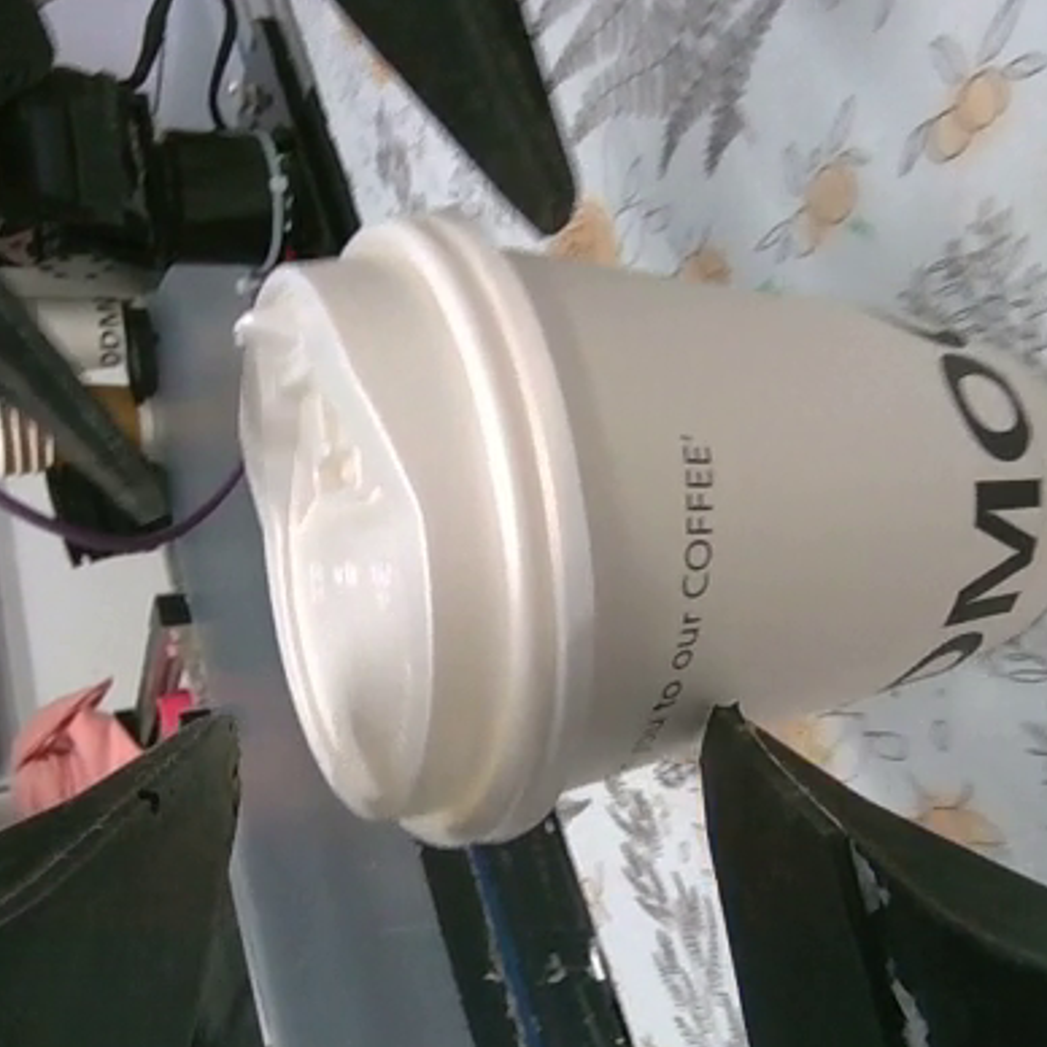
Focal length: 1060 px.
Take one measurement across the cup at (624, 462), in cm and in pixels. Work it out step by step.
Real size: about 12.2 cm
Edges: (273, 596), (954, 337)
Size in pixels = sqrt((954 - 273)^2 + (596 - 337)^2) = 729 px
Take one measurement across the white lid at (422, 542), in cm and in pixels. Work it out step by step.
Real size: about 8.4 cm
Edges: (363, 233), (479, 840)
Size in pixels = sqrt((479 - 363)^2 + (840 - 233)^2) = 618 px
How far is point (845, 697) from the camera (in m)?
0.171
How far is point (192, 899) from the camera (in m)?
0.125
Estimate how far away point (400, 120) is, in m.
0.402
